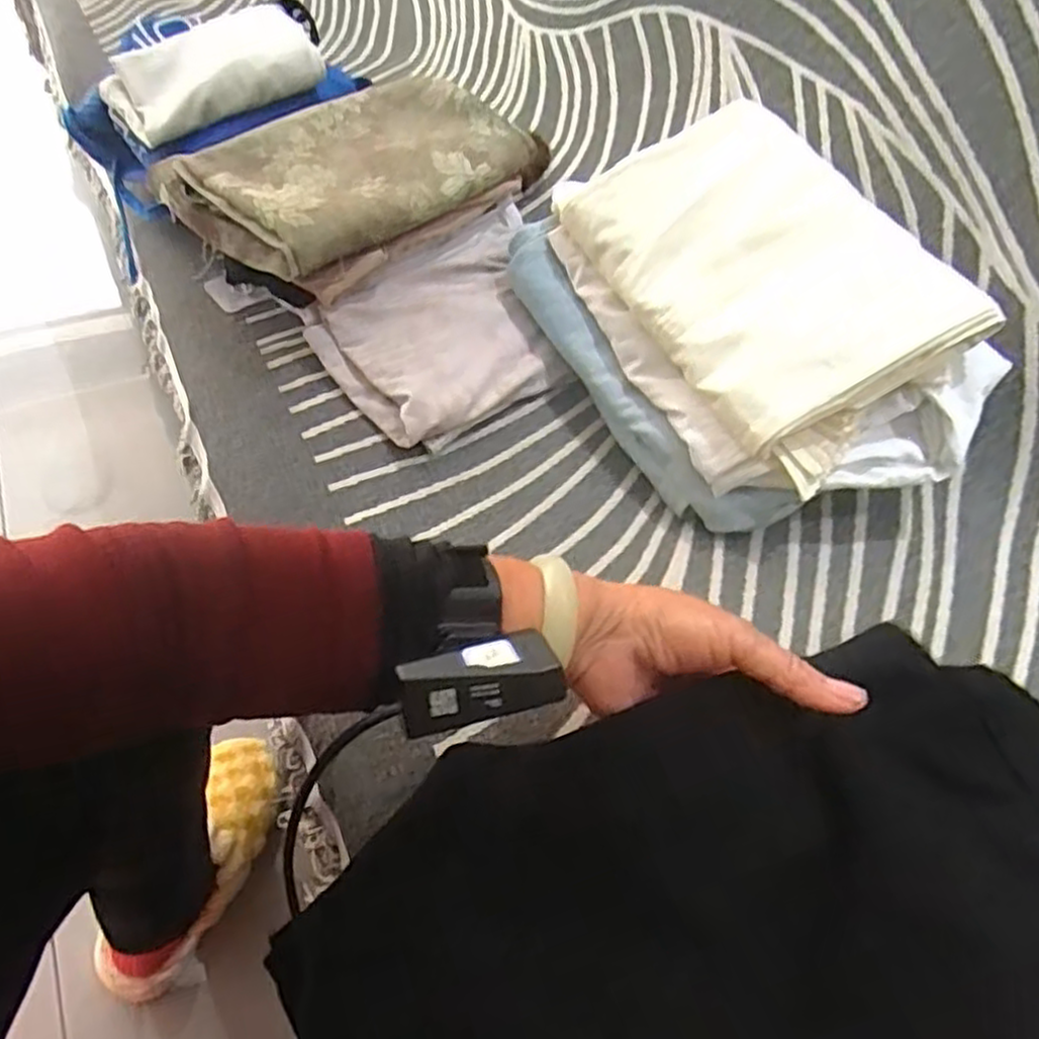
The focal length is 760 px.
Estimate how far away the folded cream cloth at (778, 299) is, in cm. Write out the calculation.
Edges: (559, 189), (832, 482)
Real size ≈ 28.6 cm
Apparent size = √((832 - 559)² + (482 - 189)²) = 400 px
Distance from the camera = focal length × real size / apparent size = 760 × 28.6 / 400 = 54.3 cm
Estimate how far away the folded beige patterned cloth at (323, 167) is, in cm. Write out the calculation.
Edges: (193, 233), (509, 121)
Real size ≈ 29.5 cm
Apparent size = √((509 - 193)² + (233 - 121)²) = 335 px
Distance from the camera = focal length × real size / apparent size = 760 × 29.5 / 335 = 66.9 cm
